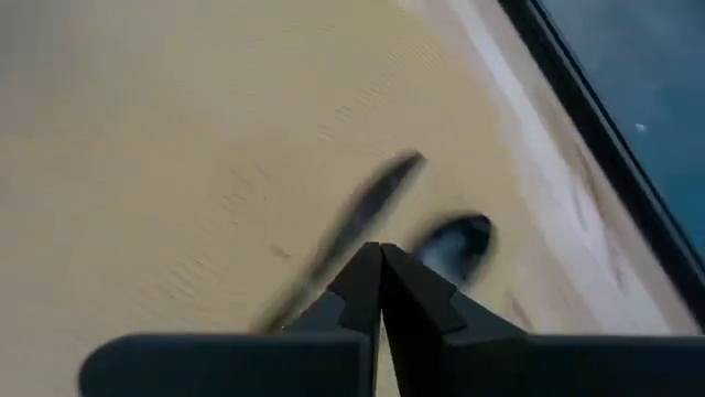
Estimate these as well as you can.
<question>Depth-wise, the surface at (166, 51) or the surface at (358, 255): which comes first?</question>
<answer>surface at (358, 255)</answer>
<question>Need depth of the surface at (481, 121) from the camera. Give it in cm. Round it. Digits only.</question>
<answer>26</answer>
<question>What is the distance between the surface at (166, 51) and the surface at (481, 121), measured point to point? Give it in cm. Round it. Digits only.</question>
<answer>21</answer>
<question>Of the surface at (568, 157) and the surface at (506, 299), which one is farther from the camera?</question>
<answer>surface at (568, 157)</answer>
